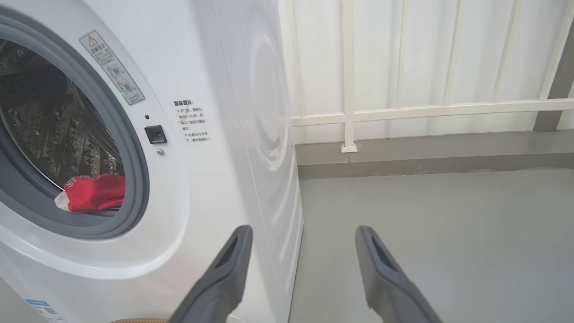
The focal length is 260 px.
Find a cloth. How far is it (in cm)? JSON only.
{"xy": [91, 194], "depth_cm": 45.2}
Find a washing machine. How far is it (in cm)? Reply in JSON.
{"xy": [129, 88], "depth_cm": 28.6}
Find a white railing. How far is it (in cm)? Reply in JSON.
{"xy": [353, 116], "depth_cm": 101.8}
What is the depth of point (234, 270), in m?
0.075
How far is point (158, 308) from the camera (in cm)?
47.9
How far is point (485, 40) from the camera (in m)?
0.917
